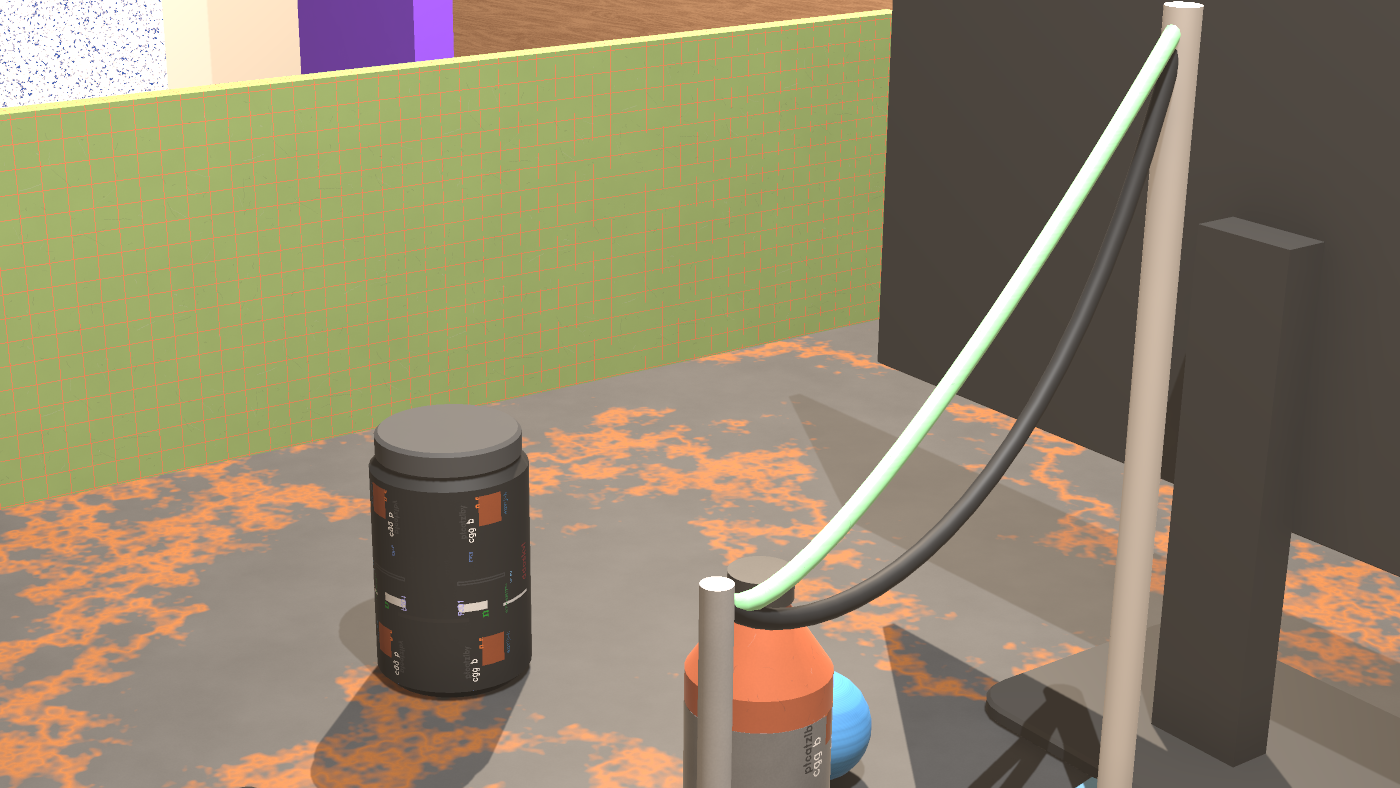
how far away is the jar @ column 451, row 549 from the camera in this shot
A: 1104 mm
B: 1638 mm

A

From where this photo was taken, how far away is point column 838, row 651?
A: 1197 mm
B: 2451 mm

A

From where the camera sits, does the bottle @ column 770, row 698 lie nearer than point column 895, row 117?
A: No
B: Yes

B

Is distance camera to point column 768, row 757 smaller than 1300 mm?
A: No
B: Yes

B

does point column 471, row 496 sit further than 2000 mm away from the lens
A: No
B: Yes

A

